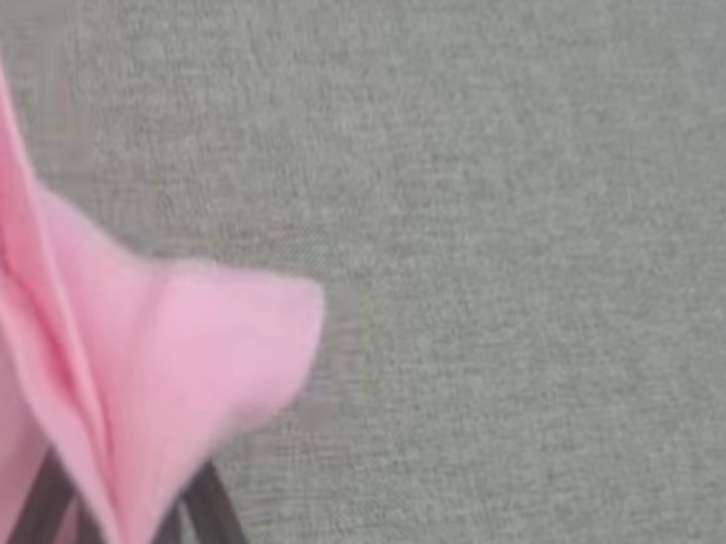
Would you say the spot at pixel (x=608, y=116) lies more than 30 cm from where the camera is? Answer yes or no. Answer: No.
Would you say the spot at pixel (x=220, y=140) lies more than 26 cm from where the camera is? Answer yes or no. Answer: No.
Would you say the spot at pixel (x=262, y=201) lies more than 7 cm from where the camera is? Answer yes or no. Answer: Yes.
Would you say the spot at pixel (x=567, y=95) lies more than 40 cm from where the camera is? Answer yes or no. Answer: No.
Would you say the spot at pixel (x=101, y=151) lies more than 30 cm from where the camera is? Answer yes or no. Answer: No.
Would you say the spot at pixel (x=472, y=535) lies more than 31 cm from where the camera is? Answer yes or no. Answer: No.
